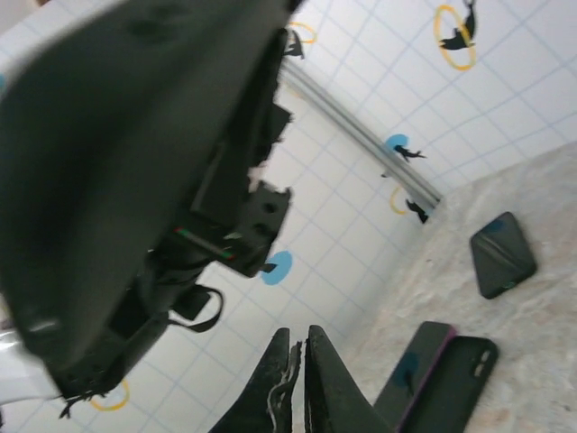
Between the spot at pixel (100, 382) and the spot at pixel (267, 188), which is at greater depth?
spot at pixel (100, 382)
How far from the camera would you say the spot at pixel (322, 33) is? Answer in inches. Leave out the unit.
27.8
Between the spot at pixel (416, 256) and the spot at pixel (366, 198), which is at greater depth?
spot at pixel (366, 198)
